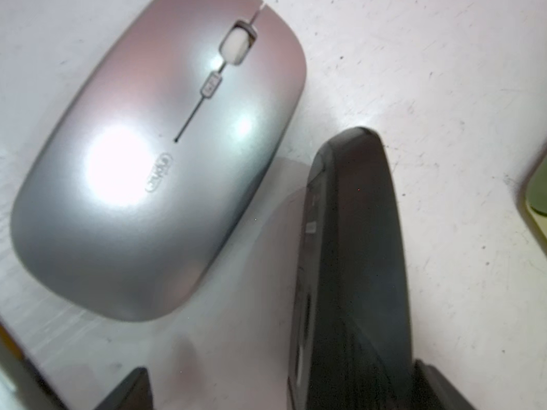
hand move to the silver mouse at [161, 147]:
left: 3.6 centimetres, up: 5.4 centimetres, forward: 2.8 centimetres
horizontal and vertical fingertip correction for the black mouse at [350, 307]:
right: 1.4 centimetres, up: 3.0 centimetres
estimated depth of the black mouse at [350, 307]:
7.9 centimetres
